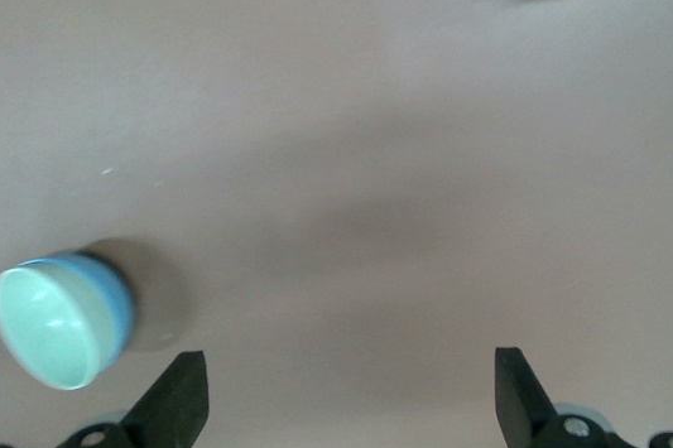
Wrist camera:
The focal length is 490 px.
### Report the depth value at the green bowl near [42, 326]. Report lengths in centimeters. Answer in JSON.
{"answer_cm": 50.7}

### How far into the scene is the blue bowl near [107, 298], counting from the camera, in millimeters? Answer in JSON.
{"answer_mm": 485}

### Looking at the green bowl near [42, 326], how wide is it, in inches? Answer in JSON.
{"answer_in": 5.2}

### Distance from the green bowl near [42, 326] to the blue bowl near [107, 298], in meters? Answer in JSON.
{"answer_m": 0.092}

